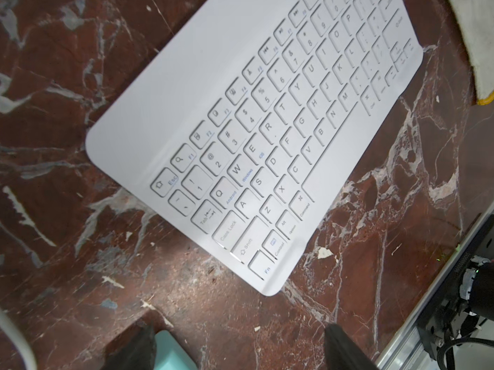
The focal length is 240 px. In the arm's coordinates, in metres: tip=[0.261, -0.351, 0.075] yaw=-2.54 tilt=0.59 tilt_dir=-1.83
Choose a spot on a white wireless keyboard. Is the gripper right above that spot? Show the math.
White wireless keyboard: pixel (234, 136)
Where the gripper would land: (195, 278)
Error right in the picture ≈ 0.026 m
Error up in the picture ≈ 0.083 m
Picture right, in the arm's axes = (cos(yaw), sin(yaw)) = (cos(-2.54), sin(-2.54)) = (-0.824, -0.566)
Picture up, in the arm's axes = (-sin(yaw), cos(yaw)) = (0.566, -0.824)
Move = error right · picture right + error up · picture up = 0.026 · (-0.824, -0.566) + 0.083 · (0.566, -0.824) = (0.026, -0.083) m
Target = tip + move = (0.261, -0.351) + (0.026, -0.083) = (0.287, -0.434) m
Length of the move = √(0.026² + (-0.083)²) = 0.087 m
Lined up (within 0.02 m)? 0.087 ≥ 0.02, so no
